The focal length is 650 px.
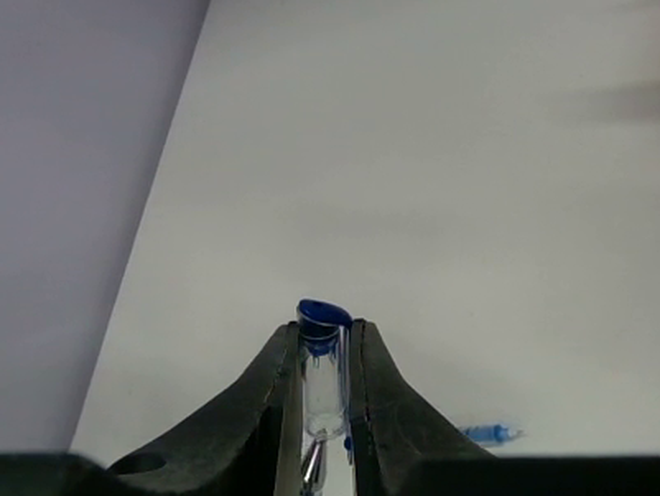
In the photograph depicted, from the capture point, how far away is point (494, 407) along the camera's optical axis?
33.5cm

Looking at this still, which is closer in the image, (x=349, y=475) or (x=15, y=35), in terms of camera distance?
(x=349, y=475)

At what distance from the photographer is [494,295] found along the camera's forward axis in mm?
356

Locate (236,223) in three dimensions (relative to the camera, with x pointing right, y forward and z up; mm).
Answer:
(-85, 599, 22)

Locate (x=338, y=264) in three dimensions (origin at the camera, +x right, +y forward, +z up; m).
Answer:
(0.006, 0.469, -0.012)

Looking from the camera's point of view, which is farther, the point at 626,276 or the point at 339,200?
the point at 339,200

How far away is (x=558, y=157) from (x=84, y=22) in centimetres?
60.0

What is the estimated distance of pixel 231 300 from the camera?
56.7cm

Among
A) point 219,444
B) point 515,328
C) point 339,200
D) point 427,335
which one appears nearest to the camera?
point 219,444

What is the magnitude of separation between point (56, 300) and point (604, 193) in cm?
62.5

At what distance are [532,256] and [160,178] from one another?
0.529 m

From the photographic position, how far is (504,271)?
35.6 centimetres

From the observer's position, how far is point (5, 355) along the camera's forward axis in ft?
2.363

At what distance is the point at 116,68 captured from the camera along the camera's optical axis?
769 millimetres

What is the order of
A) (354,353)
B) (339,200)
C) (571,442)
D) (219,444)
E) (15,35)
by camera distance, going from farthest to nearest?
(15,35) > (339,200) > (571,442) > (354,353) > (219,444)

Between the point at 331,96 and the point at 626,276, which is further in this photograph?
the point at 331,96

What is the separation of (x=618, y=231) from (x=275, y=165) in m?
0.330

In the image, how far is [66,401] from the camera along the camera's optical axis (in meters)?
0.762

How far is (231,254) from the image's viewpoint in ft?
1.936

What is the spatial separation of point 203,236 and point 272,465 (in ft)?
1.865

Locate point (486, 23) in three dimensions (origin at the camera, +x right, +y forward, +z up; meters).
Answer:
(0.103, 0.425, 0.147)

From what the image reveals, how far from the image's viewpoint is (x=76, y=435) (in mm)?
738

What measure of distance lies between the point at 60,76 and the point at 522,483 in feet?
2.602
